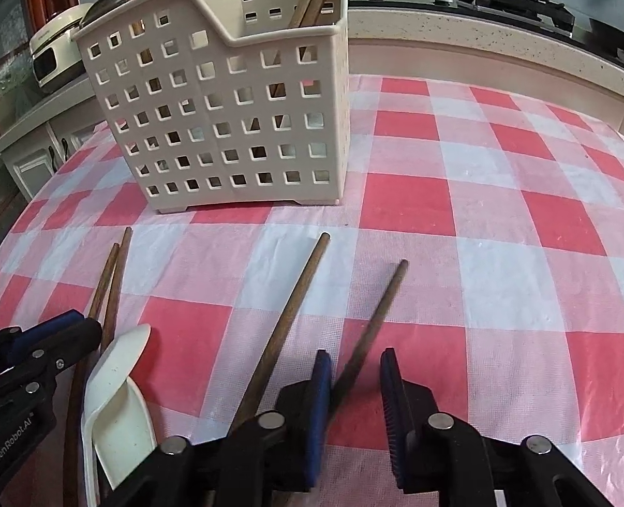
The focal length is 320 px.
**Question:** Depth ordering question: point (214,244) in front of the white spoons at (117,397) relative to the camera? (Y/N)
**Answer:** N.

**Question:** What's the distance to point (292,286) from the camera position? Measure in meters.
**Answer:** The depth is 0.159 meters.

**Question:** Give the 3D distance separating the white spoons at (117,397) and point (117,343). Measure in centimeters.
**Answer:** Straight line: 2.6 centimeters.

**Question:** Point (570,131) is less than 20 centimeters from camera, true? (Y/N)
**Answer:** N.

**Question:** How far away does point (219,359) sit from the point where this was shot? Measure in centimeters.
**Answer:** Close to 13.7 centimeters.

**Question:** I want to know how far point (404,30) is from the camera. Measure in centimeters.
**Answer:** It's about 30.7 centimeters away.

